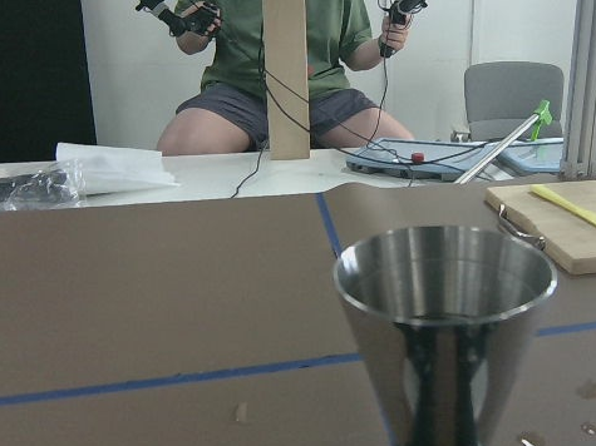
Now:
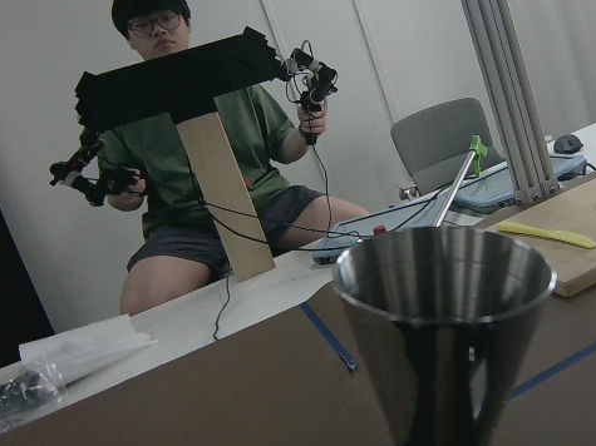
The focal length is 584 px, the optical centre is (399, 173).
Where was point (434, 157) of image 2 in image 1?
[498, 111]
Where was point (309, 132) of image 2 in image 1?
[386, 44]
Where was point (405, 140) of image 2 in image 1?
[476, 86]
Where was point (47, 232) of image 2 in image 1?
[116, 55]
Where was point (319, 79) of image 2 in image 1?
out of view
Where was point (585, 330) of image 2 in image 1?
[576, 309]
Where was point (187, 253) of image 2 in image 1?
[233, 117]
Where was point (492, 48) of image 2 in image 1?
[595, 9]
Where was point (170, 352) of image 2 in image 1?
[187, 197]
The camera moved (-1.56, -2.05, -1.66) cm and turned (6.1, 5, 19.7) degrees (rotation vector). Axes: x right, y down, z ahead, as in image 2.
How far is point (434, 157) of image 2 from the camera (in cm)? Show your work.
Same point in image 1: (498, 111)
Lens distortion: small
Without the rotation = (498, 111) rotated by (-6.1, -5, -19.7) degrees = (431, 152)
Disparity in y = 152 - 157 = -5 px, too small to triangulate
Estimated depth ~ 257.0 cm
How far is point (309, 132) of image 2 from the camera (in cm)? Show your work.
Same point in image 1: (386, 44)
Lens distortion: small
Without the rotation = (386, 44) rotated by (-6.1, -5, -19.7) degrees = (304, 126)
Disparity in y = 126 - 132 = -6 px, too small to triangulate
Estimated depth ~ 163.2 cm
